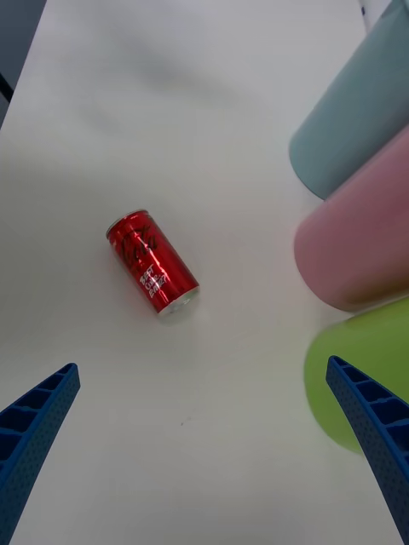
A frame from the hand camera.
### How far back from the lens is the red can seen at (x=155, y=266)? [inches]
12.7 in

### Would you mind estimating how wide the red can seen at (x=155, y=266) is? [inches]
1.9 in

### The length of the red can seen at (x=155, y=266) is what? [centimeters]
10.5 cm

